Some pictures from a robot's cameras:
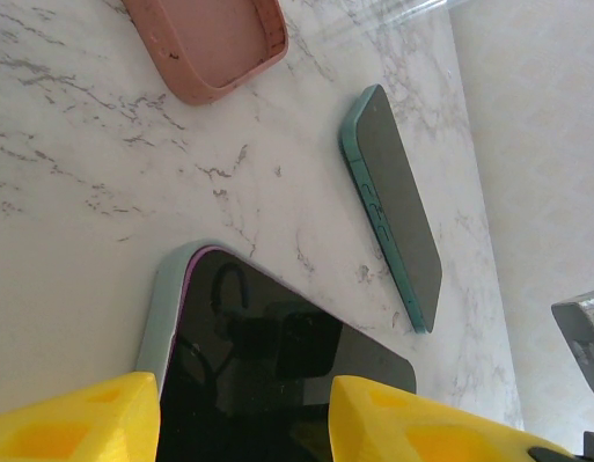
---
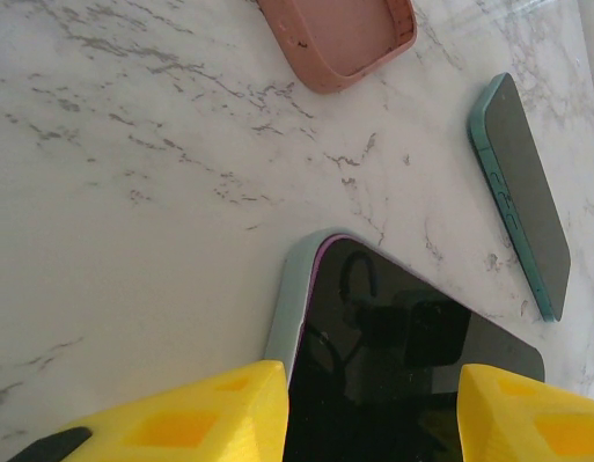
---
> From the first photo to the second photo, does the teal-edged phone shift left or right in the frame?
right
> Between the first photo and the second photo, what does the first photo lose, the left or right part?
left
